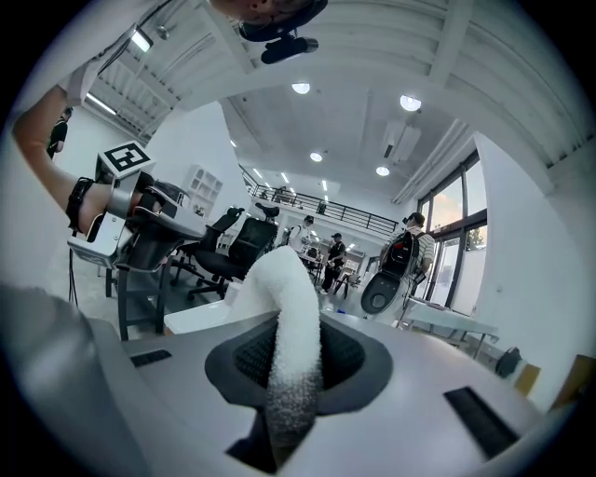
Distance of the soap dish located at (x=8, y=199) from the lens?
I can't see the soap dish here.
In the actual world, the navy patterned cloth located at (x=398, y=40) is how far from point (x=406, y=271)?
I'd need a view that shows the navy patterned cloth, and this one doesn't.
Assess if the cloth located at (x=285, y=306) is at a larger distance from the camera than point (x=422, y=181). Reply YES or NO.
NO
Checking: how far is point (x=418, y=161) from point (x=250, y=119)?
approx. 6.47 metres
